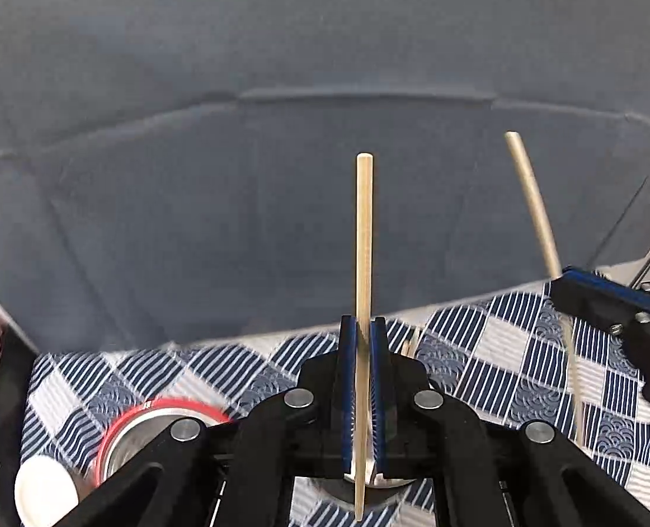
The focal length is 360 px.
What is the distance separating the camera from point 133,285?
350 millimetres

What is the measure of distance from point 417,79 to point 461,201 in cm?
15.0

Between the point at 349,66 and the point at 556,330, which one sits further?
the point at 556,330

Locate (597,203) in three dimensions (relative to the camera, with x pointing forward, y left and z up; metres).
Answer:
(0.404, -0.387, 0.080)

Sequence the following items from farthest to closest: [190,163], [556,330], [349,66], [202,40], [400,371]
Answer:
[556,330] → [190,163] → [349,66] → [202,40] → [400,371]

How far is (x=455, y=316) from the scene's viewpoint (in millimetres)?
492

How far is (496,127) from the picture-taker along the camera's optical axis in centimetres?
28.7

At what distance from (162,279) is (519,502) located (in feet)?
1.19

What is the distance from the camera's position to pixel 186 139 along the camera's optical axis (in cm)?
24.6

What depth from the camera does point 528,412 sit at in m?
0.39

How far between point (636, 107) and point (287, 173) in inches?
16.49

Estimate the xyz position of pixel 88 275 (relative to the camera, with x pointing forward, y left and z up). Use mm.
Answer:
(327, 253, -17)

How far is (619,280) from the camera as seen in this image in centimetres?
53.9

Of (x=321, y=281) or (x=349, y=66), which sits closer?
(x=349, y=66)

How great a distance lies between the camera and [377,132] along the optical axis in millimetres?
273

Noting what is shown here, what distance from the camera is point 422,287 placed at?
0.46 metres

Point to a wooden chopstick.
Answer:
(364, 238)

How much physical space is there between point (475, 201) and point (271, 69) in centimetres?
24.9
